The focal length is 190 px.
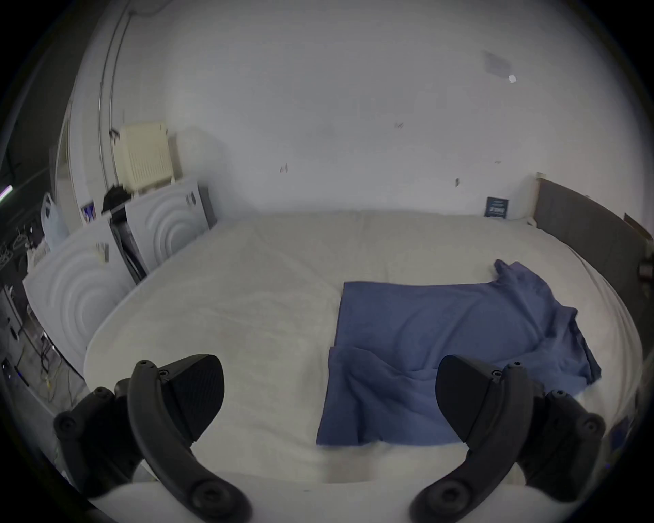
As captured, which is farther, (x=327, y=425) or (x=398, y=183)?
(x=398, y=183)

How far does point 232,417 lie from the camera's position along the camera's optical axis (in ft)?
0.70

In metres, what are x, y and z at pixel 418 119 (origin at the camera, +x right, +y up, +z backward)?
(0.463, 0.728, -0.737)

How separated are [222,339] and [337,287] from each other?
0.950ft

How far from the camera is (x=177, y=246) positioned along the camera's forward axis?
36.00 inches

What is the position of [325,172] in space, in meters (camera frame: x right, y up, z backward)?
(-0.011, 0.493, -0.993)

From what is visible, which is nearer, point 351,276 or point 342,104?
point 351,276

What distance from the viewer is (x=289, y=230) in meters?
0.82

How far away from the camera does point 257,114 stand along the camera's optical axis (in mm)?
862

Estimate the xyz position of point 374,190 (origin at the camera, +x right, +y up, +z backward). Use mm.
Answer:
(258, 391, -992)

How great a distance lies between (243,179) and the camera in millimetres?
1098

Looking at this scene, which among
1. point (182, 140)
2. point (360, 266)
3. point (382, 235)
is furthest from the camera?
point (182, 140)

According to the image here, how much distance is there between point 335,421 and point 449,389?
22.8cm

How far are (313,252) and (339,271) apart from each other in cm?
14.1

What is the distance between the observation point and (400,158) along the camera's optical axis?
0.87 meters

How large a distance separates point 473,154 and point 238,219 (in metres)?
1.41

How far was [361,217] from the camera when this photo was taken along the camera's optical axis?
35.36 inches

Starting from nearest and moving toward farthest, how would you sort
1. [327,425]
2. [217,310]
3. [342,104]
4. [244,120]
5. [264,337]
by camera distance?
[327,425] → [264,337] → [217,310] → [342,104] → [244,120]

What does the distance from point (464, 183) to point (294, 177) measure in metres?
0.97

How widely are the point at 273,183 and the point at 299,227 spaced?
0.46 m

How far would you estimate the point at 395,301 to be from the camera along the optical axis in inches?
15.83

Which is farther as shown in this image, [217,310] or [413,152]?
[413,152]

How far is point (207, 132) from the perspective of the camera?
94.6 cm
